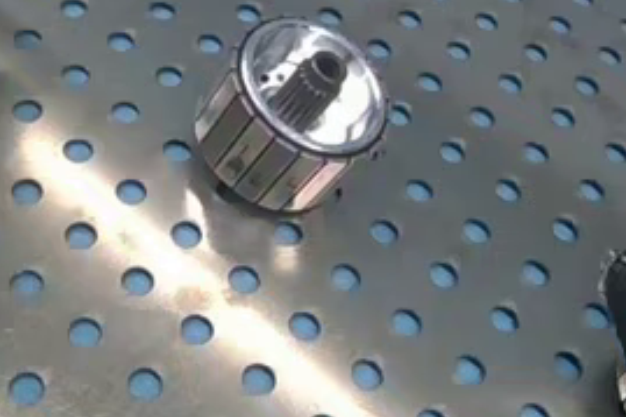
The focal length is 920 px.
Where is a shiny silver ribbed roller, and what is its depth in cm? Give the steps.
Position in the image: (296, 110)
Edge pixels: (221, 181), (356, 46)
Size in the image = sqrt((356 - 221)^2 + (181 - 46)^2) = 191 px
True size: about 4.5 cm
Depth = focal length * true size / size in the image = 920 * 4.5 / 191 = 21.7 cm
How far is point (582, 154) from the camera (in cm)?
26.3
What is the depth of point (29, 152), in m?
0.228
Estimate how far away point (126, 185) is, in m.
0.231
